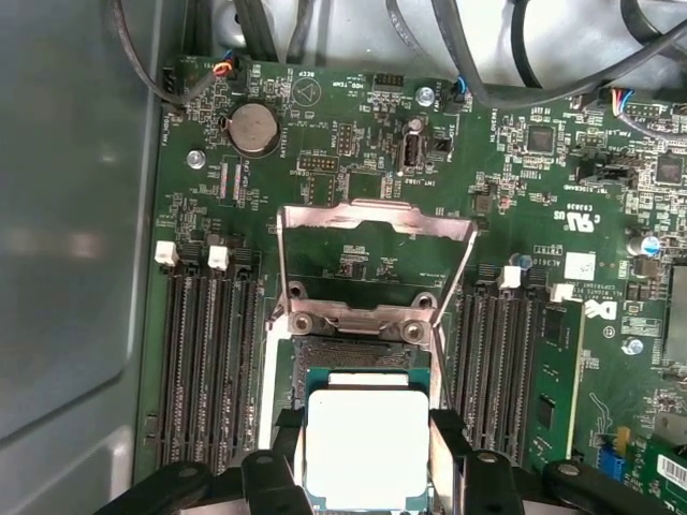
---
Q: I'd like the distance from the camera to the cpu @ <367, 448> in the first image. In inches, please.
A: 5.7 inches
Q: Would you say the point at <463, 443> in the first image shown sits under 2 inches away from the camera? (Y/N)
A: N
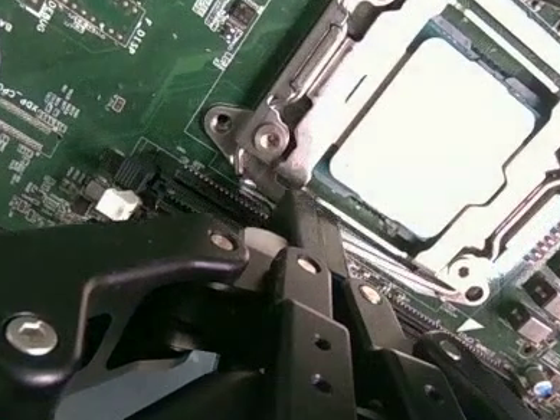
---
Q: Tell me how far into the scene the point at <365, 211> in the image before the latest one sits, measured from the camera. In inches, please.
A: 5.0 inches
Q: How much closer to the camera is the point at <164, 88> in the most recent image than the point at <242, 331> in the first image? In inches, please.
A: 1.1 inches
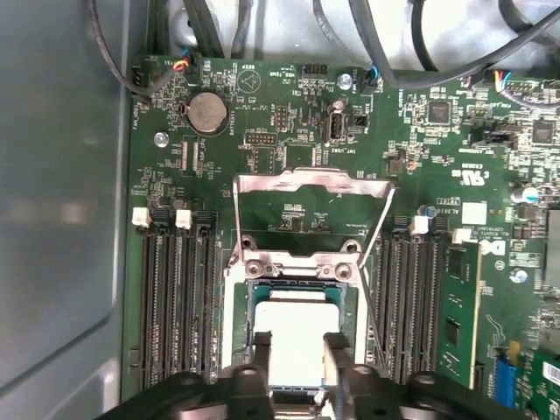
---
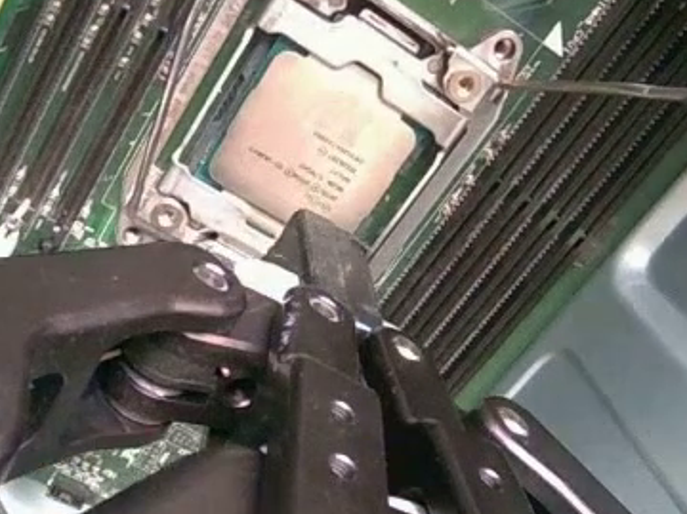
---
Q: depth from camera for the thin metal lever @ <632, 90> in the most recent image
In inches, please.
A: 6.1 inches
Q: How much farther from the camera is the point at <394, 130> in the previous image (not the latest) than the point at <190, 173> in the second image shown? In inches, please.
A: 1.0 inches
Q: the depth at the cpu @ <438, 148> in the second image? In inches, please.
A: 6.1 inches
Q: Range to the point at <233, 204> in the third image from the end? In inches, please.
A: 6.5 inches
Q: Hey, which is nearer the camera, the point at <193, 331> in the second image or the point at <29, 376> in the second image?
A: the point at <29, 376> in the second image
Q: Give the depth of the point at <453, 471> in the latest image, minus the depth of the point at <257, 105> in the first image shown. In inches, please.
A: -3.3 inches
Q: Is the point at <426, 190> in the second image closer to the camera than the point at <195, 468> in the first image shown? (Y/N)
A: N
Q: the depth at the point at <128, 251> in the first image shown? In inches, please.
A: 6.7 inches
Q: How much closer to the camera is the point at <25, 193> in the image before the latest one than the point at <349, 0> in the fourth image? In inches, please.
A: 3.2 inches
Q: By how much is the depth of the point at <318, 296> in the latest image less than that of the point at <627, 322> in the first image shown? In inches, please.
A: 2.3 inches
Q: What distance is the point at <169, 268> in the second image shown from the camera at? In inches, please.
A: 3.8 inches
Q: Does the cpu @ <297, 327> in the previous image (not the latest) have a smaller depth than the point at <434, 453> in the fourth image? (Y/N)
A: N
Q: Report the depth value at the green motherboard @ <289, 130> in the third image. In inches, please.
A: 7.3 inches
